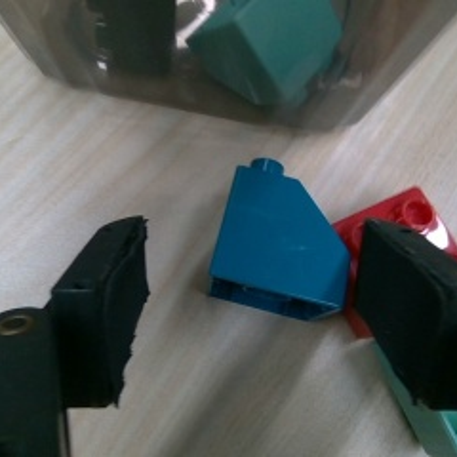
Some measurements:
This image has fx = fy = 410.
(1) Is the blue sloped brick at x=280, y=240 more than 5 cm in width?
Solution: No.
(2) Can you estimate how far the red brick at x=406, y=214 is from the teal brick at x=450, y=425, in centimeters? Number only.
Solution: 5
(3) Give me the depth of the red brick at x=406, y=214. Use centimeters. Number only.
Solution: 10
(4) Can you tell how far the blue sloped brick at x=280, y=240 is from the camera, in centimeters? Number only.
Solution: 10
